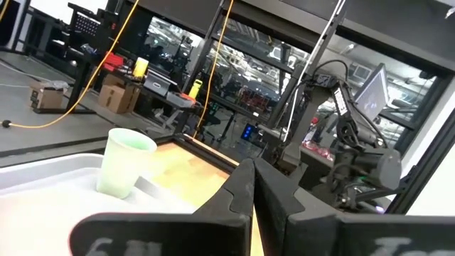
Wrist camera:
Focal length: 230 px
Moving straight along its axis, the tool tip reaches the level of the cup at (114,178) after 23.7 centimeters.
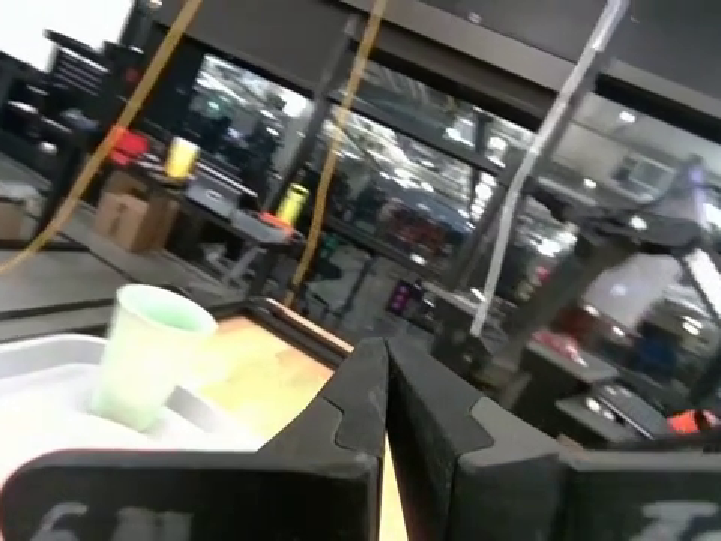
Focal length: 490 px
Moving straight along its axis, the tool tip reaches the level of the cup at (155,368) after 24.5 centimeters.
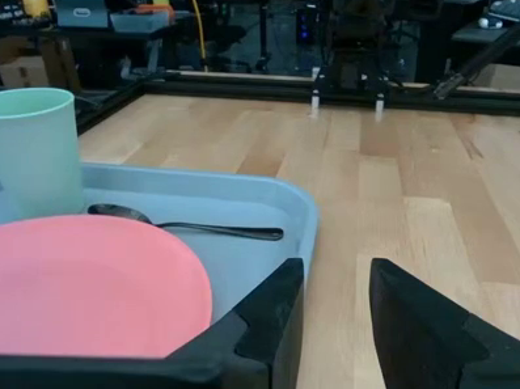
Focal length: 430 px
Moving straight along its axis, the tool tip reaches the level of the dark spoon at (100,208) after 28.2 centimeters.
